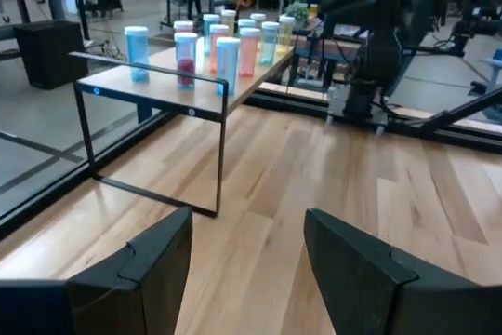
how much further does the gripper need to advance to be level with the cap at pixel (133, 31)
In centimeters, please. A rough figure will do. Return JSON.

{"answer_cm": 28}

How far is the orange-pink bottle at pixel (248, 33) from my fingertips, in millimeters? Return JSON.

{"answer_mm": 355}

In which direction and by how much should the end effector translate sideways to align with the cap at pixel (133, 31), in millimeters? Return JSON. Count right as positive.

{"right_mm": -119}

